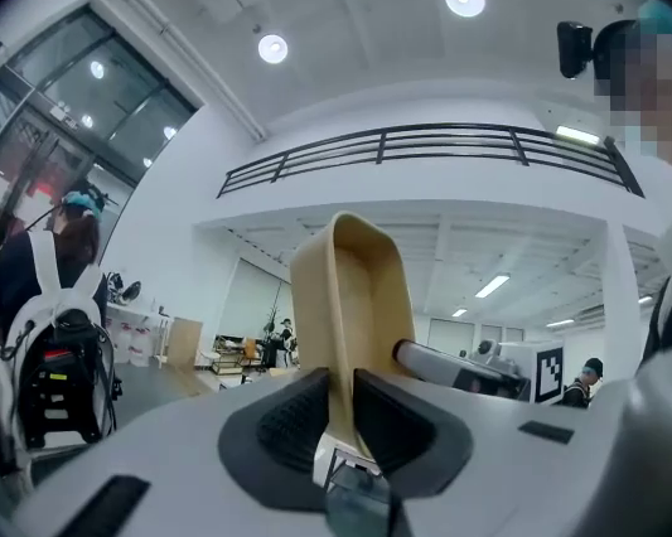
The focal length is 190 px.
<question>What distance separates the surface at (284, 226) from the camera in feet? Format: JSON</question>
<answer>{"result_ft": 9.5}</answer>
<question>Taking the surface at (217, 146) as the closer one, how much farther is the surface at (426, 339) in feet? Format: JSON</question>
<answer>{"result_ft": 4.3}</answer>
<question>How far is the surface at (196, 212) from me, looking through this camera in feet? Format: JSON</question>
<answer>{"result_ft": 9.7}</answer>
